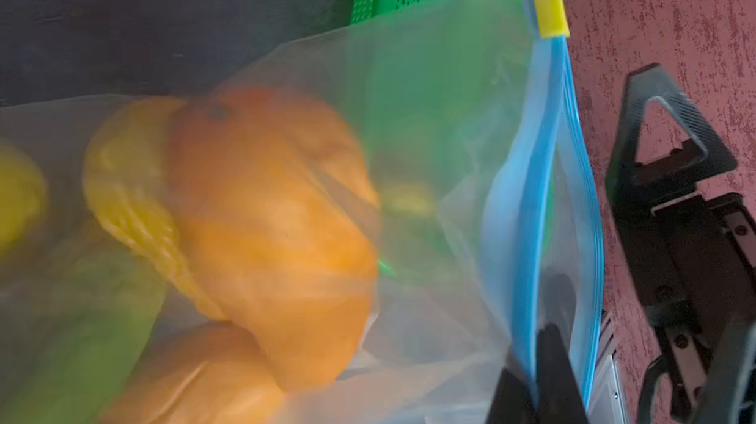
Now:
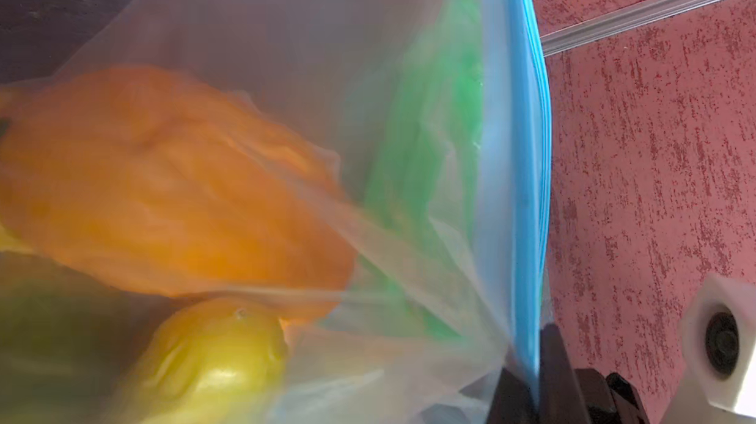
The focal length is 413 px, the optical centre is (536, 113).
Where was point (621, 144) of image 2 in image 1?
[640, 24]
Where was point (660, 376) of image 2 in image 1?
hidden
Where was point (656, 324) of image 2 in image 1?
hidden
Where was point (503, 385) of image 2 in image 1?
on the gripper
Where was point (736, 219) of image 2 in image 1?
out of view
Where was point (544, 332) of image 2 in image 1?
on the gripper
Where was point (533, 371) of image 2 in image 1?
on the gripper
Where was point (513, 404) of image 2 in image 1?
on the gripper
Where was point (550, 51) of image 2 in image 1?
out of view
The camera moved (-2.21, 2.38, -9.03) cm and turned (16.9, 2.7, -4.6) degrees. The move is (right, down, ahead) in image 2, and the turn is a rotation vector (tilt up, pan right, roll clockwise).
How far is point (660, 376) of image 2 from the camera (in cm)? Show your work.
Same point in image 1: hidden, so can't triangulate
Depth ~ 71.8 cm
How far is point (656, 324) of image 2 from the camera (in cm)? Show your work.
Same point in image 1: hidden, so can't triangulate
Depth ~ 73.3 cm
